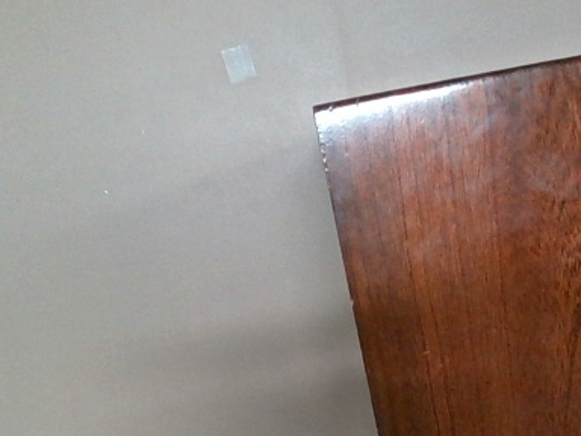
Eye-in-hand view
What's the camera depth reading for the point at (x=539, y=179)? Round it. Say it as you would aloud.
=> Thirty-two centimetres
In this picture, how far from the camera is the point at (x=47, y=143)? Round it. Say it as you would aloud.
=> Fifty-five centimetres
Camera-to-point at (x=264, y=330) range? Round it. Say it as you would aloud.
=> Fifty-five centimetres
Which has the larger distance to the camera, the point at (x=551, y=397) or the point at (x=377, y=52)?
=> The point at (x=377, y=52)
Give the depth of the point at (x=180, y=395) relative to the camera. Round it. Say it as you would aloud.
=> Fifty-six centimetres
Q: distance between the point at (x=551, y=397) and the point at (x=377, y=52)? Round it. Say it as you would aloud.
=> Thirty-three centimetres
